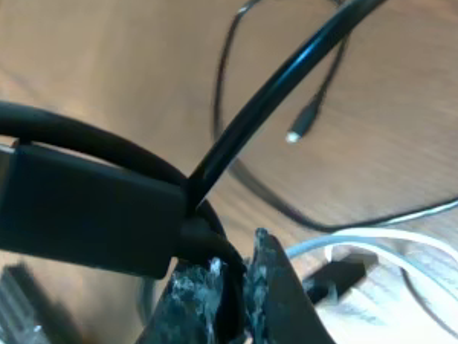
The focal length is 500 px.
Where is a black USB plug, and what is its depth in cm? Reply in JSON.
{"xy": [54, 205], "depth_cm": 8.7}
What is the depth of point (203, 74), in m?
0.440
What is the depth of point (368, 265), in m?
0.303
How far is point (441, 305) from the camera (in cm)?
27.0
